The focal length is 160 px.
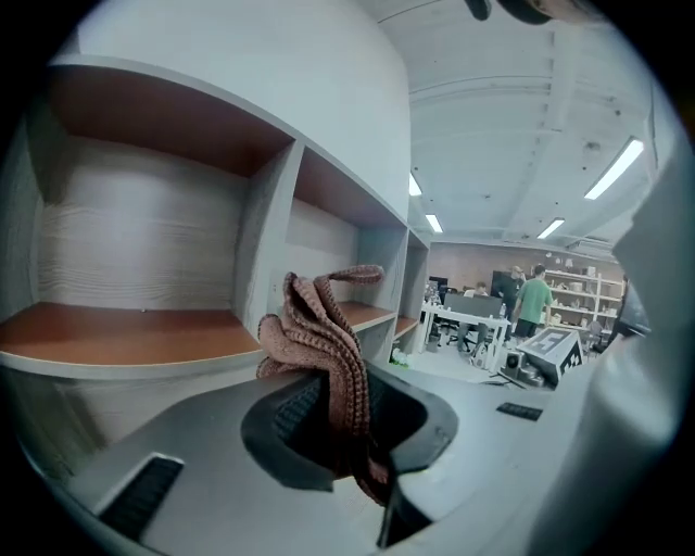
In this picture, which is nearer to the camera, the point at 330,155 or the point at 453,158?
the point at 330,155

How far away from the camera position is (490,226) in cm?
342.4

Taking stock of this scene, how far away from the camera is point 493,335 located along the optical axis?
2092 mm

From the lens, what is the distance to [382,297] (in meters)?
0.404

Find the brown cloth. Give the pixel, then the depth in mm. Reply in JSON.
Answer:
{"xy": [324, 331], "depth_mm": 88}

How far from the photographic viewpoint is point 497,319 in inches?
74.13

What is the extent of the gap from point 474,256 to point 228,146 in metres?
5.359

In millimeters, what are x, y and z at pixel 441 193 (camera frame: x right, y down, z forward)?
(1834, -1648, 2759)

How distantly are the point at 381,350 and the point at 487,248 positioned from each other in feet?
17.159

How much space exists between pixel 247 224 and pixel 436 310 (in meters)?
2.682

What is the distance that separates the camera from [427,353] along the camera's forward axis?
2.454 meters

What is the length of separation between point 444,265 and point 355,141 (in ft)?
15.991

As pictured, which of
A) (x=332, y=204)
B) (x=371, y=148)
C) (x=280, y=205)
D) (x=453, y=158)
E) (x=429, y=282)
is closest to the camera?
(x=280, y=205)

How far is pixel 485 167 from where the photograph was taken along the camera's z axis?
5.576 ft

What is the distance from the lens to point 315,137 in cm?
30.3

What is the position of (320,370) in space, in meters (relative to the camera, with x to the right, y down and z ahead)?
(-0.016, 0.054, 0.086)

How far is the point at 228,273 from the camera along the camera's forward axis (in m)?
0.212

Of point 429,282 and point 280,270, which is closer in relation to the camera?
point 280,270
